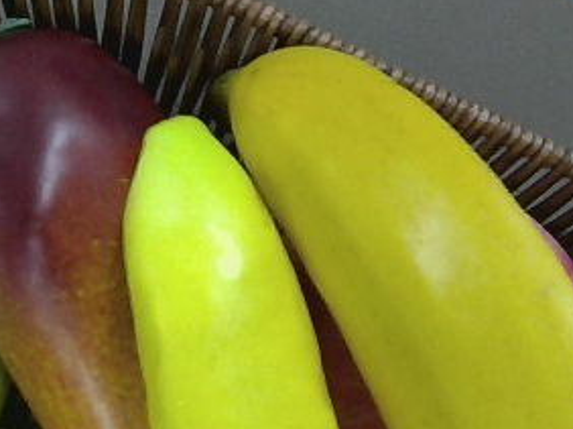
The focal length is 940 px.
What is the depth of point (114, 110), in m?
0.219
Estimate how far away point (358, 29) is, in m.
0.286
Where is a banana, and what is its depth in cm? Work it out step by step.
Location: (490, 371)
Edge pixels: (369, 385), (570, 286)
Span in pixels = √((570 - 369)² + (385 - 286)²) = 224 px
Actual span ≈ 4.0 cm
Distance from the camera = focal length × actual span / span in pixels = 940 × 4.0 / 224 = 16.8 cm
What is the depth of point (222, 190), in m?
0.188
